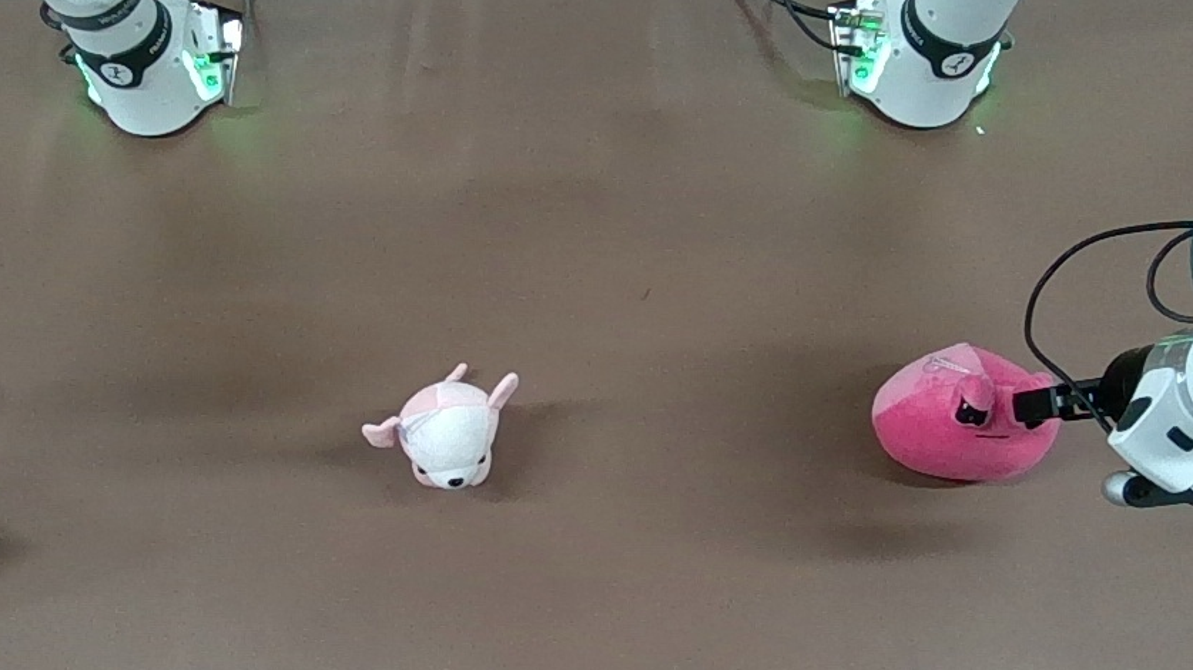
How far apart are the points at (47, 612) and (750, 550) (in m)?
0.80
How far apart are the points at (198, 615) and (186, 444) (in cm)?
20.9
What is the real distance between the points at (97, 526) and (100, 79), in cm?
57.4
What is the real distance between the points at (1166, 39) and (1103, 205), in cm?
31.8
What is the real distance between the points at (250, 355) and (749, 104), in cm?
75.1
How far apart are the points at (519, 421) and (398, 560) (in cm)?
21.8
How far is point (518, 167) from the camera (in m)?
1.25
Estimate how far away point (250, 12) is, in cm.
135.2
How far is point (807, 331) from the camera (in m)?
1.18
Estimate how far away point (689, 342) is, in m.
1.17
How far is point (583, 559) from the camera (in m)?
1.07
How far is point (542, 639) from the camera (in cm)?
104.4
